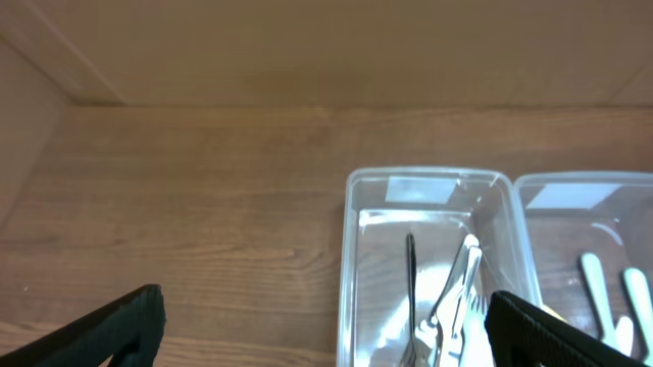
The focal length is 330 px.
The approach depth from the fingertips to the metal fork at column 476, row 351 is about 186 millimetres.
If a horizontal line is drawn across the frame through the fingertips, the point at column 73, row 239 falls above it.
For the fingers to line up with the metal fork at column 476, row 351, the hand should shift 172 millimetres right.
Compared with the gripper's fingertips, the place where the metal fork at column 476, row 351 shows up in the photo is lower.
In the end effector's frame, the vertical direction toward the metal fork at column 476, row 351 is down.
